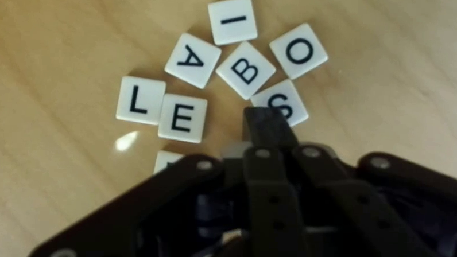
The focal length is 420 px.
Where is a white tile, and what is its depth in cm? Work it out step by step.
Location: (246, 69)
Opposite edges: (230, 86), (261, 54)
Size in pixels = √((261 - 230)² + (86 - 54)²) = 45 px
True size ≈ 1.9 cm
Distance from the camera = focal length · true size / size in pixels = 420 · 1.9 / 45 = 17.7 cm
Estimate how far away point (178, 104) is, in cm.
17.7
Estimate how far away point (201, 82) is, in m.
0.177
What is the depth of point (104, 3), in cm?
18.5
